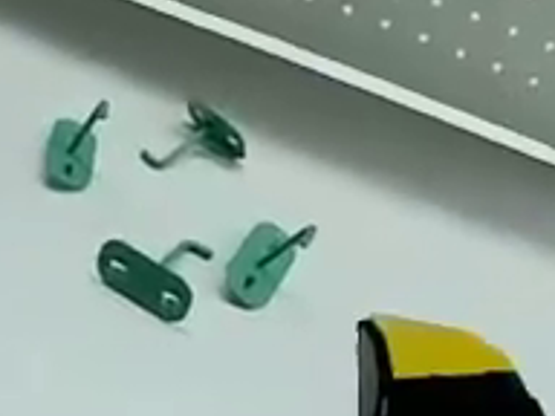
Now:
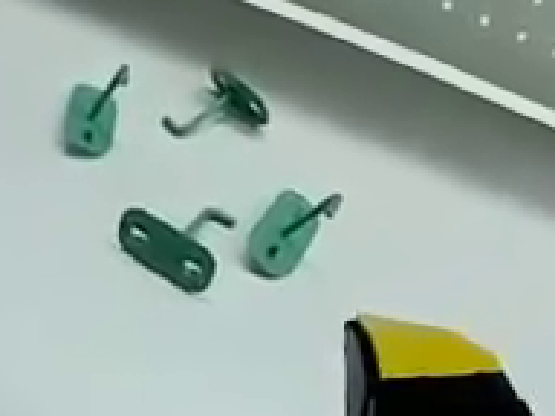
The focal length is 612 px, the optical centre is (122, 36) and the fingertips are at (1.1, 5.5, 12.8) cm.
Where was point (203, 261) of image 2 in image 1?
[181, 292]
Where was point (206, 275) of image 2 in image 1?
[183, 306]
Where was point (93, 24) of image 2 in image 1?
[73, 58]
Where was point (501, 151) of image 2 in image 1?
[478, 181]
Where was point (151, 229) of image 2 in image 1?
[130, 261]
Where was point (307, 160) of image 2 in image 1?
[284, 192]
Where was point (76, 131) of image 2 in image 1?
[57, 164]
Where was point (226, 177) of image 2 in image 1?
[204, 209]
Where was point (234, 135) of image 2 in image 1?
[211, 168]
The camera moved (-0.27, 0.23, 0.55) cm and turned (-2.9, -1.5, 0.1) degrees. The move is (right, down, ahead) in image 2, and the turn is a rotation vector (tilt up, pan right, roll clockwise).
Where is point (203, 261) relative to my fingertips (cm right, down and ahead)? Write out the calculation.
In image 1: (181, 292)
Lens distortion: too large to triangulate
Depth ≈ 22.4 cm
Right of the camera ≈ 3.1 cm
Down from the camera ≈ 8.7 cm
Offset = (right, down, depth) - fingertips = (3.1, 8.7, 22.4) - (1.1, 5.5, 12.8) = (2.0, 3.2, 9.6) cm
Would the fingertips close on that exact spot? no
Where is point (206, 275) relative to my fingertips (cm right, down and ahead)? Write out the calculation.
In image 1: (183, 306)
Lens distortion: too large to triangulate
Depth ≈ 22.3 cm
Right of the camera ≈ 3.2 cm
Down from the camera ≈ 9.3 cm
Offset = (right, down, depth) - fingertips = (3.2, 9.3, 22.3) - (1.1, 5.5, 12.8) = (2.1, 3.8, 9.5) cm
Would the fingertips close on that exact spot? no
